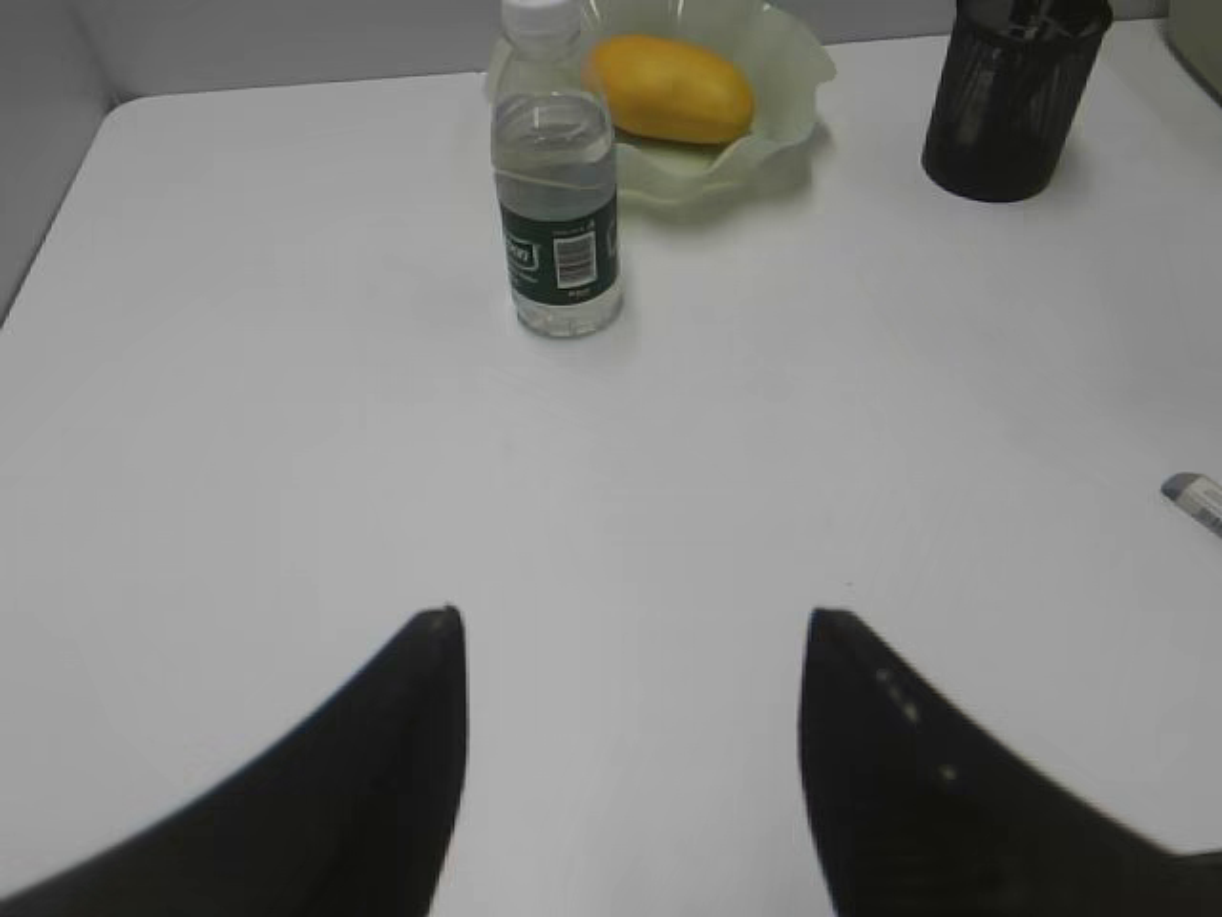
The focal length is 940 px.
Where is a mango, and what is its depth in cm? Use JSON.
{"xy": [673, 90], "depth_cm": 58.0}
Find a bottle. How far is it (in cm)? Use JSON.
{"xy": [554, 132], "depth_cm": 42.7}
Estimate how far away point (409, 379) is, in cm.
48.5
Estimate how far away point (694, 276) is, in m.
0.532
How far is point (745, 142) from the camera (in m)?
0.534
